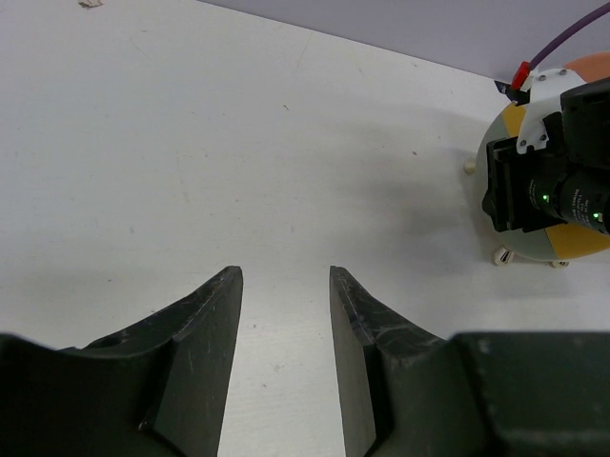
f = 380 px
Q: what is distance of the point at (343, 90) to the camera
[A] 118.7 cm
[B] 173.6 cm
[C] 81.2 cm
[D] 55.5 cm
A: [D] 55.5 cm
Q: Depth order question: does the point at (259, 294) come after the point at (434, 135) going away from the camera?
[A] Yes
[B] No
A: [B] No
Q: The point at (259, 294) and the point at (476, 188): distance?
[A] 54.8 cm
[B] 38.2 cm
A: [B] 38.2 cm
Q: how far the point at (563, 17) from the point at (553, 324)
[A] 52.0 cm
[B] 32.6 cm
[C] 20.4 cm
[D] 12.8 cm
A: [A] 52.0 cm
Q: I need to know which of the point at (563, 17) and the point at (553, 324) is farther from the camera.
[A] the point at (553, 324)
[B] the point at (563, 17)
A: [B] the point at (563, 17)
